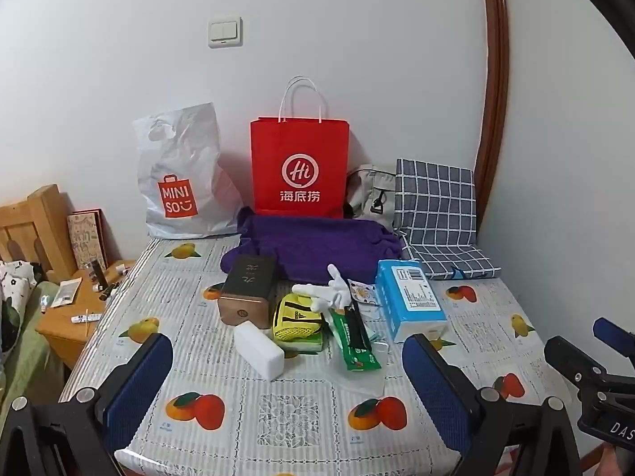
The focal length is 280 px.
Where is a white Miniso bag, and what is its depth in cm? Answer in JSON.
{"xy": [192, 199], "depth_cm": 57.3}
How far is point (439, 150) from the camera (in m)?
0.713
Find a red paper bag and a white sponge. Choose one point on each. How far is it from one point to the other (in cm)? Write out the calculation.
Red paper bag: pixel (298, 157), depth ≈ 61.0 cm
White sponge: pixel (264, 355), depth ≈ 34.0 cm
Difference in the image plane ≈ 36.3 cm
Depth difference = 61.0 - 34.0 = 27.0 cm
Straight-line distance = √(difference in the image plane² + depth difference²) = √(36.3² + 27.0²) = 45.2 cm
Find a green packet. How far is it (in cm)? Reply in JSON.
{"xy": [358, 359], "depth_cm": 37.7}
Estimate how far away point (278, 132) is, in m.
0.579
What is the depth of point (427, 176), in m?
0.602
